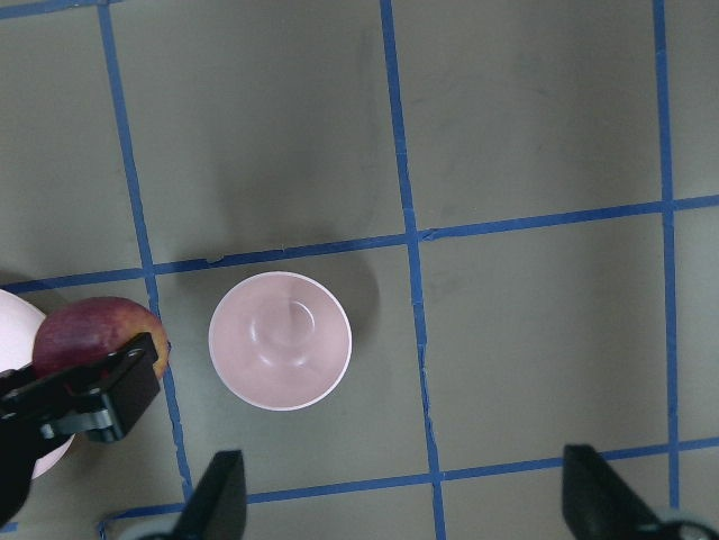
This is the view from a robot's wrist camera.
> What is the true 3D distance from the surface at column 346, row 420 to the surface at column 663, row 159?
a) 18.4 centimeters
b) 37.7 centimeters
b
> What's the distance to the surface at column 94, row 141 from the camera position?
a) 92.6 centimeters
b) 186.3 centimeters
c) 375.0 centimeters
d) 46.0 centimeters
d
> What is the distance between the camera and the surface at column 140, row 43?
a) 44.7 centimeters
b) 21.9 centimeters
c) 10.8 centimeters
a
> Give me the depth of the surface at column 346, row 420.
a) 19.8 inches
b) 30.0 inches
a
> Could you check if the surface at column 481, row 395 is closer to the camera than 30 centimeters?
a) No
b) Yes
a
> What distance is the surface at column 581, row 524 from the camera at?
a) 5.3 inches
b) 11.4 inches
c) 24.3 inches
a
